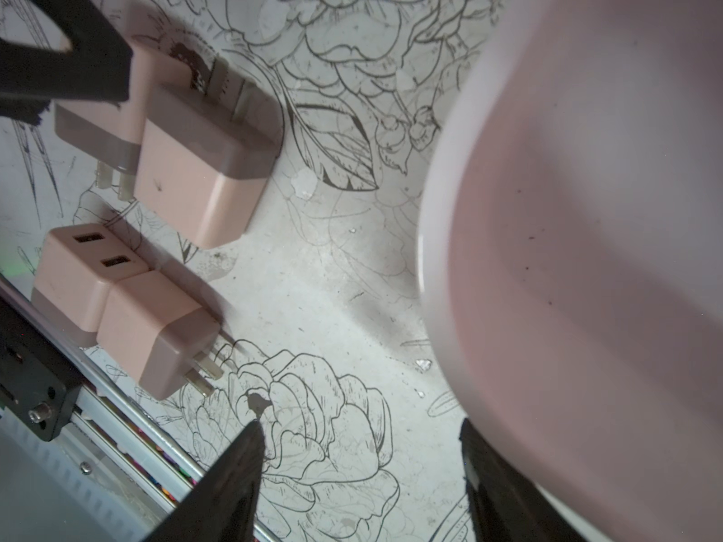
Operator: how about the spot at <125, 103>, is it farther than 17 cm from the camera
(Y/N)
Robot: N.
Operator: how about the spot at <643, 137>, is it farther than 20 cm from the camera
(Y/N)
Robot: N.
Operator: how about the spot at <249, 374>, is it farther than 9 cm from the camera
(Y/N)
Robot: Y.
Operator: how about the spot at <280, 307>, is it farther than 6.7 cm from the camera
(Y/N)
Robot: Y.
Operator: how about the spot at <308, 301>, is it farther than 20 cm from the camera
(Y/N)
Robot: N.
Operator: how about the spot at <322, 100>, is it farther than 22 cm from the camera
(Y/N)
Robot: N.
